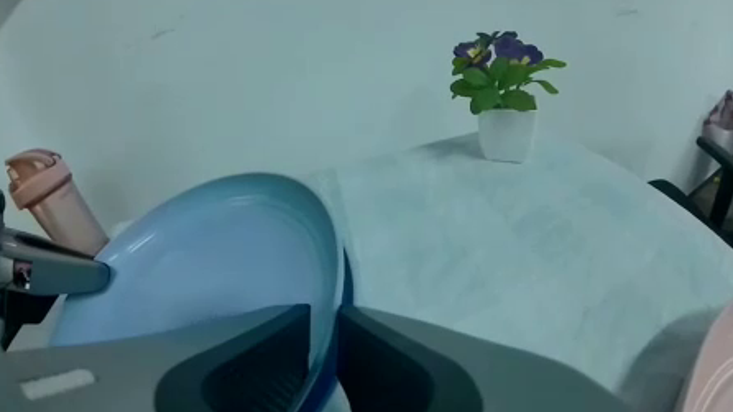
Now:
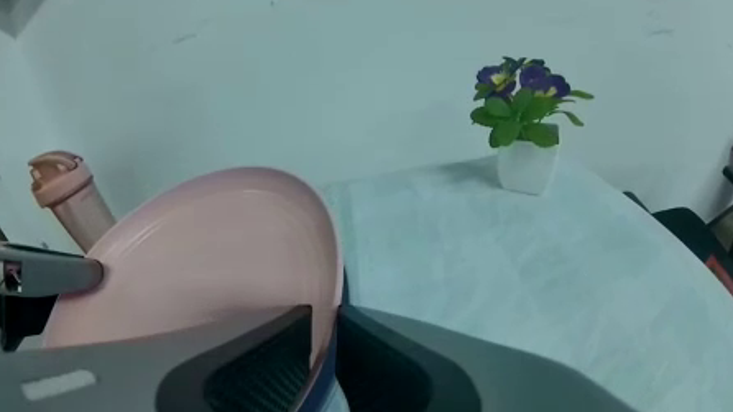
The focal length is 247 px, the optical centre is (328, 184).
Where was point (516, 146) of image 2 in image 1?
[497, 115]
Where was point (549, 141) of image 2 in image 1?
[527, 107]
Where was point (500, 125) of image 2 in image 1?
[479, 94]
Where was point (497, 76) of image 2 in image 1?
[472, 50]
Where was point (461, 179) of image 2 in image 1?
[445, 154]
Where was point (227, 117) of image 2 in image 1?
[209, 109]
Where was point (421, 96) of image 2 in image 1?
[400, 79]
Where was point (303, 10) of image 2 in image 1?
[281, 0]
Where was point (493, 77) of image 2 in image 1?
[469, 52]
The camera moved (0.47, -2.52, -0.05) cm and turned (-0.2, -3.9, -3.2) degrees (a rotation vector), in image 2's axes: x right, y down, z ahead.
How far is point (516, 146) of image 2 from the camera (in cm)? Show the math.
In image 1: (497, 115)
Lens distortion: too large to triangulate
Estimated depth: about 21.2 cm
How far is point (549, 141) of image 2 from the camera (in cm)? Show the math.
In image 1: (527, 107)
Lens distortion: too large to triangulate
Estimated depth: about 18.2 cm
